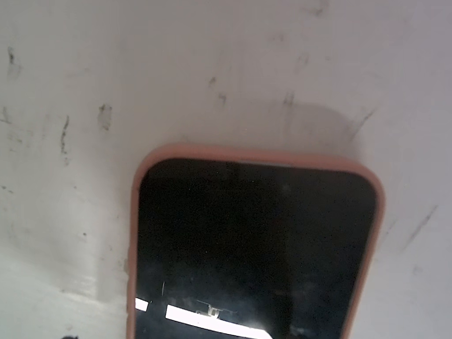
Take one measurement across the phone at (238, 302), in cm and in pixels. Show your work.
Real size: about 7.3 cm
Opposite edges: (128, 296), (354, 309)
Size in pixels = sqrt((354 - 128)^2 + (309 - 296)^2) = 226 px
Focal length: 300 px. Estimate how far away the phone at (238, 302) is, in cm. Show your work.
Distance = focal length * real size / size in pixels = 300 * 7.3 / 226 = 9.7 cm
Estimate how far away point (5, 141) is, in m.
0.093
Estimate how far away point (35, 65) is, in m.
0.087
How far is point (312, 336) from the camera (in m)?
0.101
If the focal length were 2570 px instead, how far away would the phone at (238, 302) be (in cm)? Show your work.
Distance = focal length * real size / size in pixels = 2570 * 7.3 / 226 = 83.0 cm
